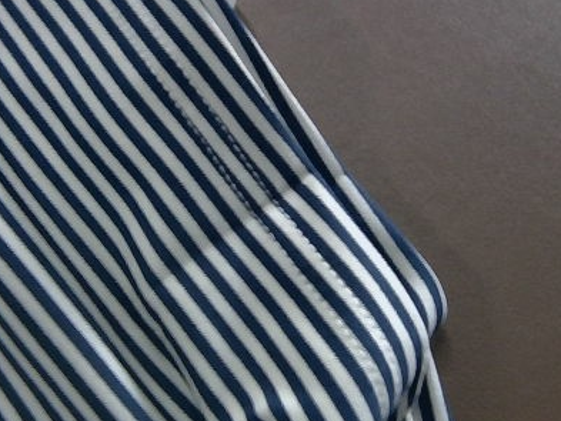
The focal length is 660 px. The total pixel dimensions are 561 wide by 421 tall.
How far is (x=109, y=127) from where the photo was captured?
17.6cm

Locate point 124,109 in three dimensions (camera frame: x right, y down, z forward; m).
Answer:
(-0.042, -0.027, 0.177)

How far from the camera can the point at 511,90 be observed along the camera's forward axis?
19.4cm

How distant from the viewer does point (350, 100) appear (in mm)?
192

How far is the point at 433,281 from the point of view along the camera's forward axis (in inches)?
6.73

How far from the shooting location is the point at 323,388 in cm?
15.2

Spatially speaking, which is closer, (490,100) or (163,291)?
(163,291)

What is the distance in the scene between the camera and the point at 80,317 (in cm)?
16.2

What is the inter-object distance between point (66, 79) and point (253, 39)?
5.3cm

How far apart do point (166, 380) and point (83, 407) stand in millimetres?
20

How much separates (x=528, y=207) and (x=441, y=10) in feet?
0.21

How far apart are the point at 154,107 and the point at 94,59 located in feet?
0.07

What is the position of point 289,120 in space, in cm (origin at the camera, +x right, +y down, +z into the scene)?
(0.2, -2.5, 18.2)

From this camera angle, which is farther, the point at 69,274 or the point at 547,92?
the point at 547,92

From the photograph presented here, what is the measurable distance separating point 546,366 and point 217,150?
101mm

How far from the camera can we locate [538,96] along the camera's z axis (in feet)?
0.64

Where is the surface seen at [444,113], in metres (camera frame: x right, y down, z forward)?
(0.047, -0.028, 0.191)

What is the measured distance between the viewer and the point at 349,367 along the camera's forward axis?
0.504 feet

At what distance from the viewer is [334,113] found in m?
0.19

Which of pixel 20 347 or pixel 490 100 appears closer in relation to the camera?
pixel 20 347
